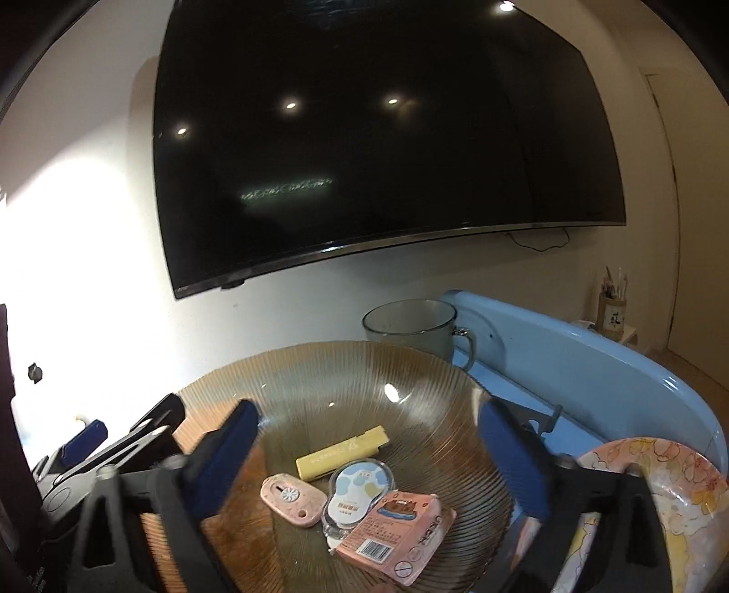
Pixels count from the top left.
Input: Which lies at the greater depth: pixel (361, 539) or the dark screen at (387, 151)?
Output: the dark screen at (387, 151)
Input: depth of the pink box at (401, 534)
Output: around 4.7 inches
Input: When you look at this picture and think about how far things are from the camera, which would you say is nearer, pixel (380, 418) or pixel (270, 513)?
Output: pixel (270, 513)
Input: At what distance from the camera does pixel (283, 504) appear?
Output: around 6.6 inches
Input: Which is nearest the camera out of pixel (401, 232) and pixel (397, 410)?
Output: pixel (397, 410)
Input: From the camera's point of view, is pixel (393, 551) more than 2 inches away? Return a boolean.
Output: true
